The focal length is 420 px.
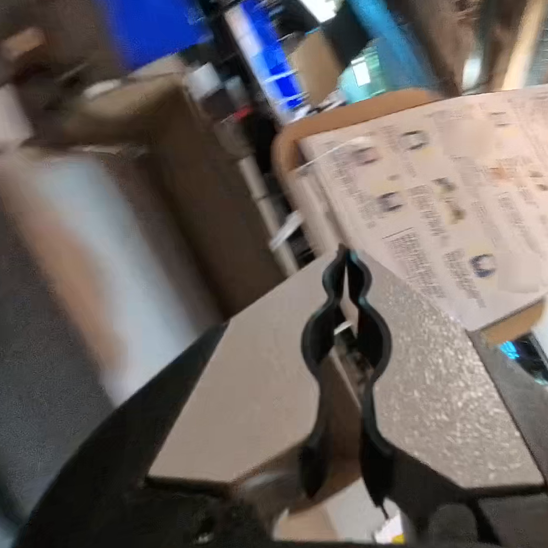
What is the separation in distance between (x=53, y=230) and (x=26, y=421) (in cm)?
7.2

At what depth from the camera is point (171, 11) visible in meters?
0.50

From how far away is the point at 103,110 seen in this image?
18.6 centimetres

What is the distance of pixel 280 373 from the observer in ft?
0.27

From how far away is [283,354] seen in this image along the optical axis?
88 mm

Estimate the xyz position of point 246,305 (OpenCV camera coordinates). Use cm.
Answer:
(-0.8, 1.3, 17.2)

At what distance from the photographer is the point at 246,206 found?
0.16 meters

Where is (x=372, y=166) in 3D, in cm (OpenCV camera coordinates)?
(12.0, -12.4, 48.2)

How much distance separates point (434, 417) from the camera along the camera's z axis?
69 mm

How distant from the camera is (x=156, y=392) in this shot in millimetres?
83

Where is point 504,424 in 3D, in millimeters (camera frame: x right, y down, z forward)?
(40, 26, 66)

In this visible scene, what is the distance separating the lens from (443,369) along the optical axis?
7.9 centimetres

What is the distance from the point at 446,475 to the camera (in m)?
0.06
